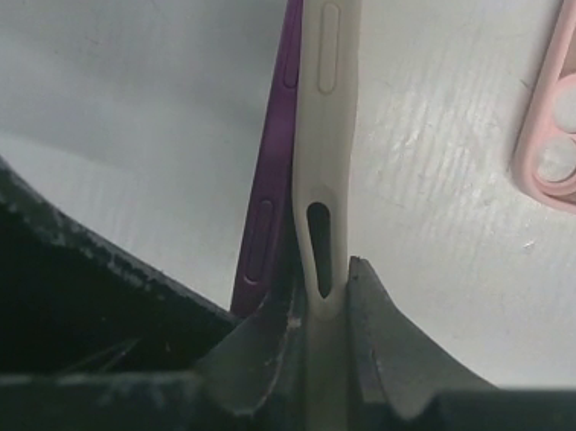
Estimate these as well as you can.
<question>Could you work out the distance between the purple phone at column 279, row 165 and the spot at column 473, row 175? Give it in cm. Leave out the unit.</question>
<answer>10.4</answer>
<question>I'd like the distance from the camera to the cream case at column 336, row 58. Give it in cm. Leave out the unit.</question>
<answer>10.8</answer>
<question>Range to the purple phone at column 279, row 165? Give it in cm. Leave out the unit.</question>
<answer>11.6</answer>
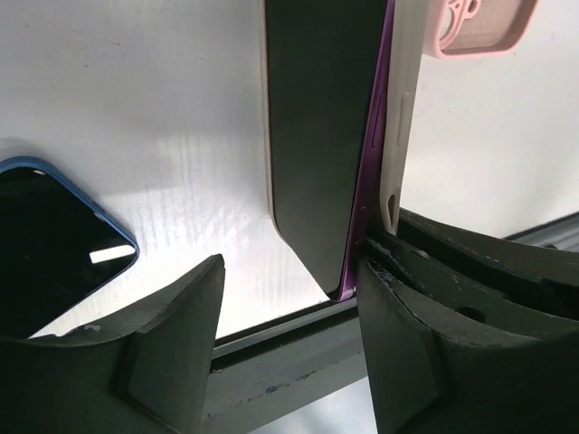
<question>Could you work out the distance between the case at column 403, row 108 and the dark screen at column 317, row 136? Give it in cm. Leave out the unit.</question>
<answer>3.8</answer>
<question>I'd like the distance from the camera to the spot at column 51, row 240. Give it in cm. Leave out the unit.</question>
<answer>15.4</answer>
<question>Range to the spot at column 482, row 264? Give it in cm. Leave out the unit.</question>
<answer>11.2</answer>
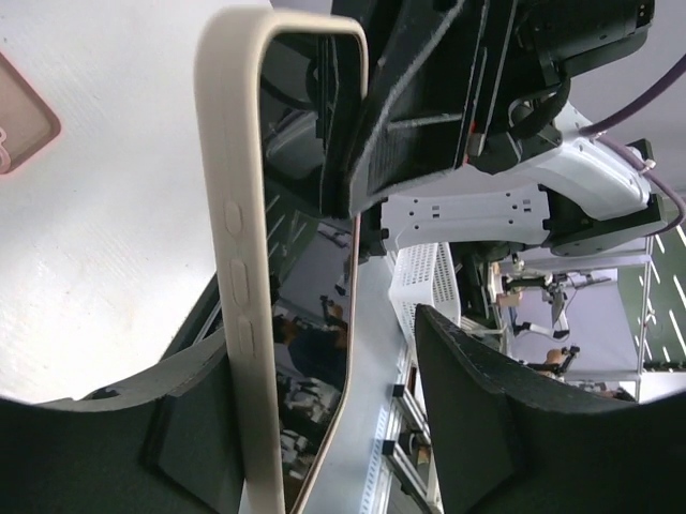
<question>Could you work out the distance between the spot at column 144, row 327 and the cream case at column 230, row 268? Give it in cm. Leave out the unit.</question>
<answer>33.4</answer>
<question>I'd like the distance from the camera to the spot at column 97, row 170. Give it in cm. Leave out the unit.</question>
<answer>35.3</answer>
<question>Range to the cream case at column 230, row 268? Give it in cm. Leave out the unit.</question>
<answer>8.9</answer>
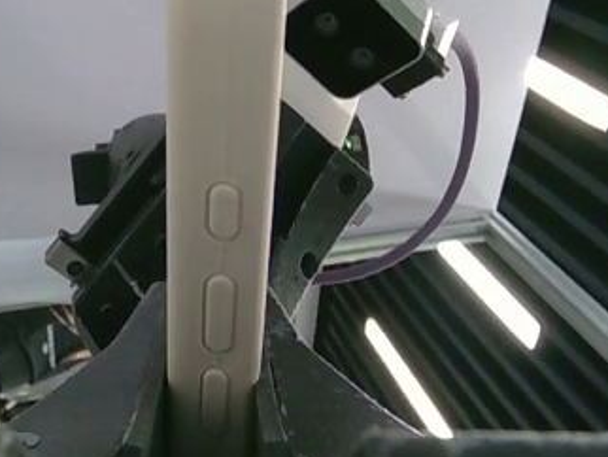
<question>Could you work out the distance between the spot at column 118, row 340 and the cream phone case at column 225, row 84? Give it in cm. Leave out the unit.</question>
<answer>4.4</answer>
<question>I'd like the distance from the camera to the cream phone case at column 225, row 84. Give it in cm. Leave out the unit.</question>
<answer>8.1</answer>
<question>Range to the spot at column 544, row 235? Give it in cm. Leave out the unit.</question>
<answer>300.1</answer>
